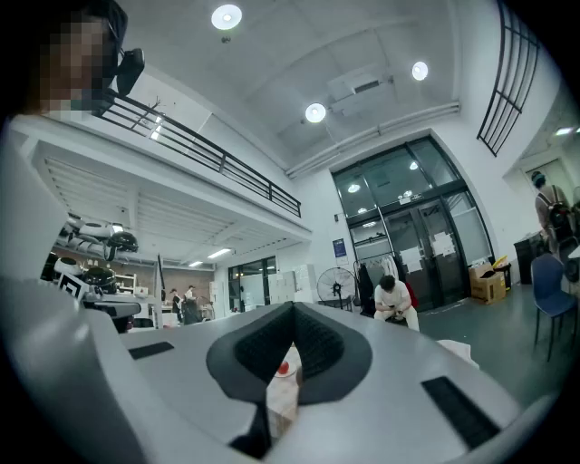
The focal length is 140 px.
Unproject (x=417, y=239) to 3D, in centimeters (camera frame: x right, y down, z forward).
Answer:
(325.5, 16.3, 284.2)

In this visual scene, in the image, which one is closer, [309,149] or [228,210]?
[228,210]

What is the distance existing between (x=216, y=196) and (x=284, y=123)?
3.871 metres

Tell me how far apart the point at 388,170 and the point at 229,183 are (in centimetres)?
457.3

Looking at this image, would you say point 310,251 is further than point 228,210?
Yes

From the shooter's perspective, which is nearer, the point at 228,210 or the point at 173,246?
the point at 228,210

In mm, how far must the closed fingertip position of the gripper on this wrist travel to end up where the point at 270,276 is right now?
4379

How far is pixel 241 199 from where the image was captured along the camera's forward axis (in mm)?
2288

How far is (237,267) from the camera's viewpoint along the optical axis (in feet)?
20.312

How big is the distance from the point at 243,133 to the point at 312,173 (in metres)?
2.690

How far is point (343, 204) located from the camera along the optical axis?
13.899 ft

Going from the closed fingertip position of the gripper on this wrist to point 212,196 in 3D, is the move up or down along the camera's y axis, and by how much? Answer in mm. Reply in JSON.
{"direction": "up", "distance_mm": 612}

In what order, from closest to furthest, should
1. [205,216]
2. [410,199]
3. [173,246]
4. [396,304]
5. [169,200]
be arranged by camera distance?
[396,304] < [169,200] < [205,216] < [410,199] < [173,246]

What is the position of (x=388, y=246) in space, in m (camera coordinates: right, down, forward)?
(2.564, 0.338, 3.225)

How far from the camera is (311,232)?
4.243 metres

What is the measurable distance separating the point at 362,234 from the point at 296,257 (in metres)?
2.138

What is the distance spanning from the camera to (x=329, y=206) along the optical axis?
13.579 ft

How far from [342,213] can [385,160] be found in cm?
249.5

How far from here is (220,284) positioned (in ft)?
19.918

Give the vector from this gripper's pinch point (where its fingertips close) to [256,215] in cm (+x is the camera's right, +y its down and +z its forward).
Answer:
(-66.4, -39.6, 241.5)

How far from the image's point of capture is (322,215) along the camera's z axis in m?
4.197

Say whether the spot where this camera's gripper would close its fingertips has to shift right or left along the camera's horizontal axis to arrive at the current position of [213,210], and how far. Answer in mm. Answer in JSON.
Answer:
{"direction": "left", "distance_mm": 1250}

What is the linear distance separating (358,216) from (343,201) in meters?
0.745

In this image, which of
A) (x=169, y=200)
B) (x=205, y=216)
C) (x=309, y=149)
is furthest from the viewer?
(x=309, y=149)

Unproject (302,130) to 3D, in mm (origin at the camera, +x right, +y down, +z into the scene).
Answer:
(350, -3695, 4252)

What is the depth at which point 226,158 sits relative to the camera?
2.575 metres

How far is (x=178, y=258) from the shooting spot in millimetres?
5136
